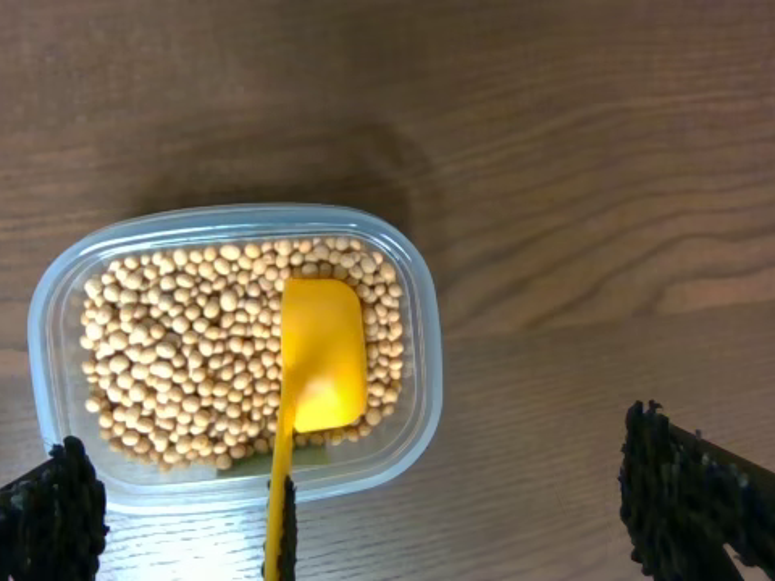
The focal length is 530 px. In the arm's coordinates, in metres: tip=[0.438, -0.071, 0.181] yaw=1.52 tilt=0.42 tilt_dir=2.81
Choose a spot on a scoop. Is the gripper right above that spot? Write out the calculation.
Scoop: at (323, 331)
Going straight down, the gripper lands at: (307, 369)
Error right in the image ≈ 0.006 m
Error up in the image ≈ 0.015 m
Image right, in the arm's axes = (cos(yaw), sin(yaw)) = (cos(1.52), sin(1.52)) = (0.051, 0.999)
Image up, in the arm's axes = (-sin(yaw), cos(yaw)) = (-0.999, 0.051)
Move = error right * image right + error up * image up = 0.006 * (0.051, 0.999) + 0.015 * (-0.999, 0.051) = (-0.015, 0.007) m
New position = tip + move = (0.438, -0.071) + (-0.015, 0.007) = (0.423, -0.064) m
Distance to move = sqrt((-0.015)^2 + 0.007^2) = 0.017 m
Lined up (within 0.02 m)? 0.017 < 0.02, so yes
